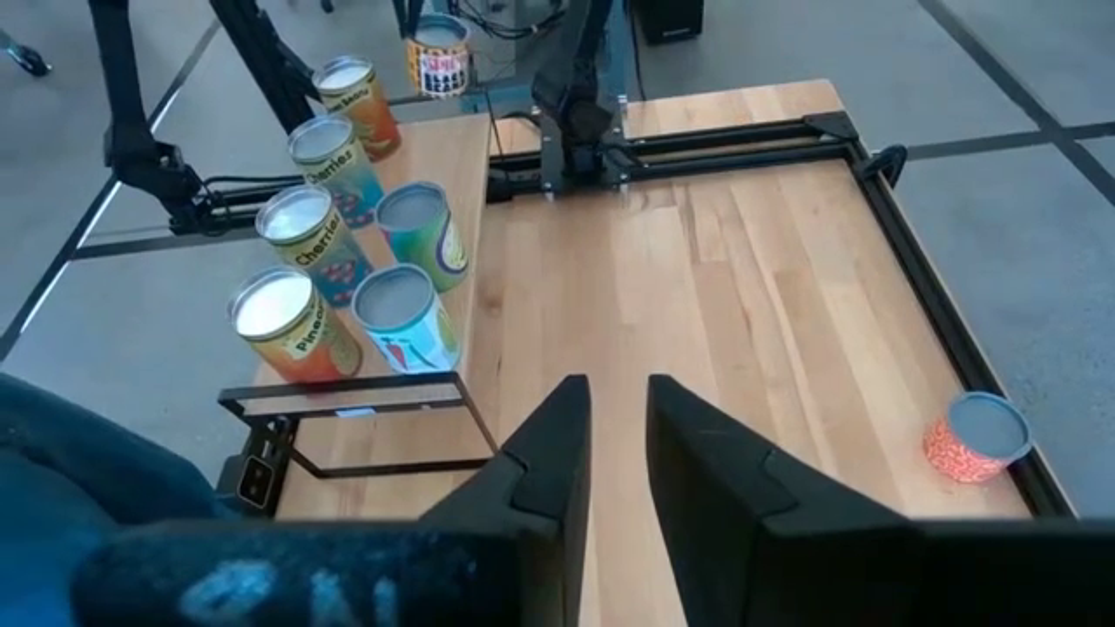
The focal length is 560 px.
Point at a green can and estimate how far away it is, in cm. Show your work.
Pixel: (412, 211)
Edge pixels: (400, 187), (450, 287)
Size in the image = sqrt((450 - 400)^2 + (287 - 187)^2) = 112 px
Actual size: about 10.0 cm
Depth = focal length * actual size / size in the image = 560 * 10.0 / 112 = 50.0 cm
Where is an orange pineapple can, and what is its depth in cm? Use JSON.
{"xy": [345, 80], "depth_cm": 60.6}
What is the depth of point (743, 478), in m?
0.066
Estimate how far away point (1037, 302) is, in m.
1.516
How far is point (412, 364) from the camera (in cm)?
44.8
